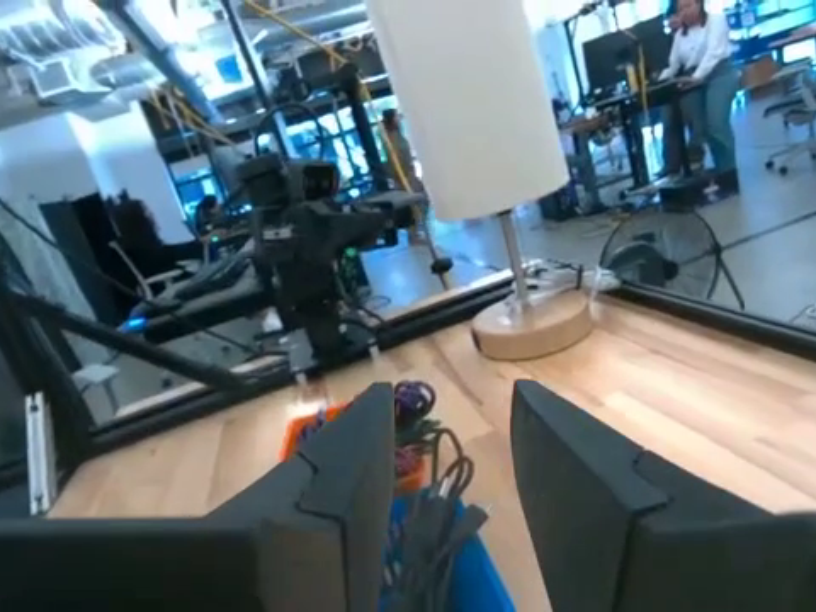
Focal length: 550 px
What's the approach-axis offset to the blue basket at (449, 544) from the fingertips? 12.0 centimetres
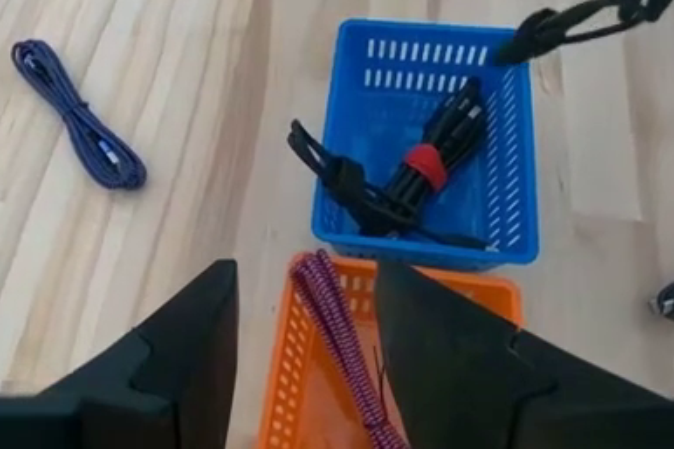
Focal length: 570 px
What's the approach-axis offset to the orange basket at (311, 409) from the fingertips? 15.0 centimetres
